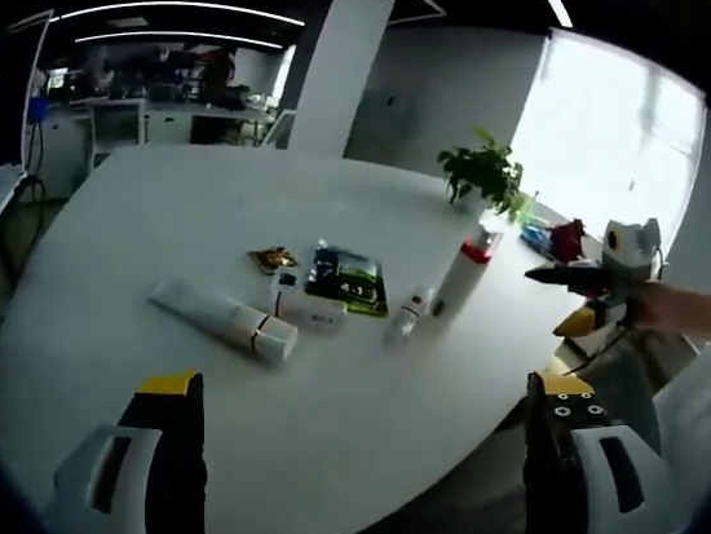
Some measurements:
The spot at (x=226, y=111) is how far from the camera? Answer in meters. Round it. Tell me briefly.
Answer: The depth of the spot at (x=226, y=111) is 2.16 m.
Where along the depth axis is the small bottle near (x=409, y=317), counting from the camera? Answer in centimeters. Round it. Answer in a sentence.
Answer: From where the picture was taken, the small bottle near (x=409, y=317) is about 35 cm away.
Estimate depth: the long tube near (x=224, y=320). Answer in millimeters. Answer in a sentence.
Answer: The long tube near (x=224, y=320) lies at roughly 264 mm from the camera.
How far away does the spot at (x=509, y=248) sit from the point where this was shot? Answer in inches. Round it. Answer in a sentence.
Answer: Measured from the camera, the spot at (x=509, y=248) is 33 in away.
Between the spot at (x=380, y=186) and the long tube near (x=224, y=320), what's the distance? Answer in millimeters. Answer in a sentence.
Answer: Measured point to point, the spot at (x=380, y=186) and the long tube near (x=224, y=320) are 840 mm apart.
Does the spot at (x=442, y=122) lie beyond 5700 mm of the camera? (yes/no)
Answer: no
